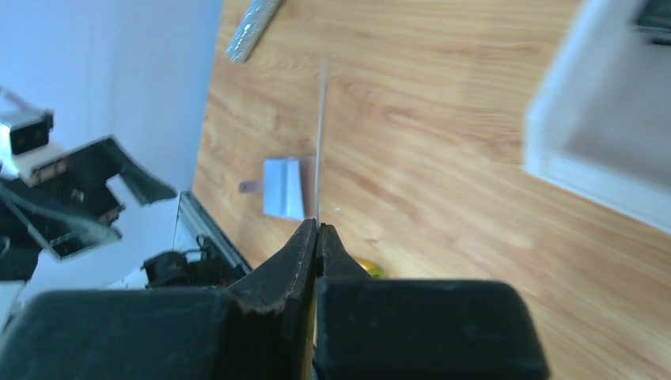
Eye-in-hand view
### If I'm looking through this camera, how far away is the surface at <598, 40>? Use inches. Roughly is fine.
8 in

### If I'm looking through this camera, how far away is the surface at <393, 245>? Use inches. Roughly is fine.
16 in

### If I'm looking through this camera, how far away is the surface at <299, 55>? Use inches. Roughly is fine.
21 in

